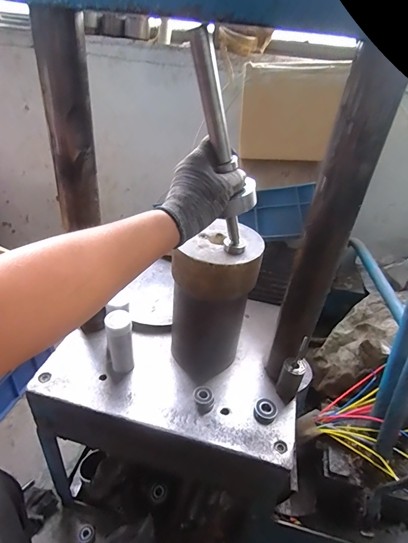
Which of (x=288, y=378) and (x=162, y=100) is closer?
(x=288, y=378)

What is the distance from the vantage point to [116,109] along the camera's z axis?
104.9 centimetres

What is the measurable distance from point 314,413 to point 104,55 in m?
1.062

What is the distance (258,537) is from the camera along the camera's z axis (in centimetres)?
73.8

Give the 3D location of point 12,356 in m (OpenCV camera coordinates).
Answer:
(-0.163, 0.072, 0.292)

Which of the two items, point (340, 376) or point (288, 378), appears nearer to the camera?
point (288, 378)

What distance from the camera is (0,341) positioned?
10.72 inches

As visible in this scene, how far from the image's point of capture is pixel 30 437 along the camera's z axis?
92.2cm

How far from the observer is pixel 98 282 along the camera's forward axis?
343 millimetres

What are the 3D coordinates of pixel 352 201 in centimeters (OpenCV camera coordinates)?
(19.4, -9.1, 44.8)

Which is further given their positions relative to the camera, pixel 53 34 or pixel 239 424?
pixel 239 424

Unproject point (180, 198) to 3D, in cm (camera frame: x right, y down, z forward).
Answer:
(-2.9, -8.9, 42.1)

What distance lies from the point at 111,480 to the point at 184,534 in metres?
0.202

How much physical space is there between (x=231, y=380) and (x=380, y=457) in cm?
27.4

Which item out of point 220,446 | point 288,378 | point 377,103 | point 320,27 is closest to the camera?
point 320,27

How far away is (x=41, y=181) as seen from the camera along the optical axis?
122.2 cm

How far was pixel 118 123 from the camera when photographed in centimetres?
107.1

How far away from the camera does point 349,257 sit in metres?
1.046

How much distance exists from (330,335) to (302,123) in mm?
495

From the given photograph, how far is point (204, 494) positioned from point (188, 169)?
0.734m

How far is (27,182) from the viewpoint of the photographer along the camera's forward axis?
123.7 centimetres

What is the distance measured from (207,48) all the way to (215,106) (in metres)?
0.060

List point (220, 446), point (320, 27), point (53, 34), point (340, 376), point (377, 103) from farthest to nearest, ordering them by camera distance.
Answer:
1. point (340, 376)
2. point (220, 446)
3. point (53, 34)
4. point (377, 103)
5. point (320, 27)
